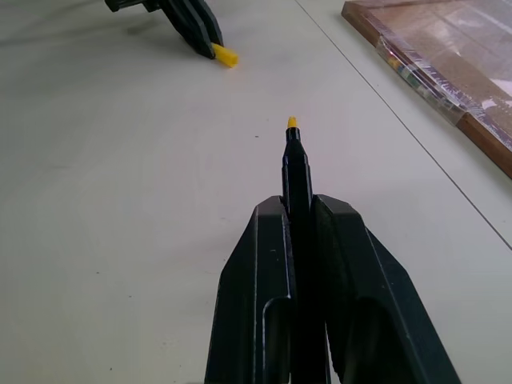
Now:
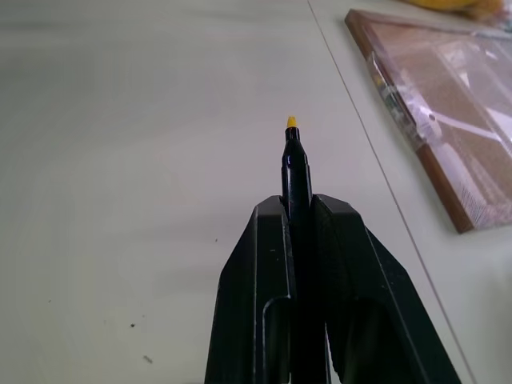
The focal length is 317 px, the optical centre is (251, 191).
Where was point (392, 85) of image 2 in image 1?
[411, 63]
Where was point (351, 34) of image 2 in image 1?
[352, 25]
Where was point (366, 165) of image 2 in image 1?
[408, 149]
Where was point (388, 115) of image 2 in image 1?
[414, 93]
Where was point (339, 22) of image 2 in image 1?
[337, 17]
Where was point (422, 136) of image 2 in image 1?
[458, 106]
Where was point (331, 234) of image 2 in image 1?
on the gripper
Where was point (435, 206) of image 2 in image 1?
[497, 177]
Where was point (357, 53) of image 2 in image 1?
[363, 41]
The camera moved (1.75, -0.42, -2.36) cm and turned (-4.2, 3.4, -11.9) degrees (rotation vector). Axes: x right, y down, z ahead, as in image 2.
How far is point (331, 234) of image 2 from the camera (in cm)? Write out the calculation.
Same point in image 1: it moves with the camera, so can't triangulate
Depth ≈ 7.1 cm
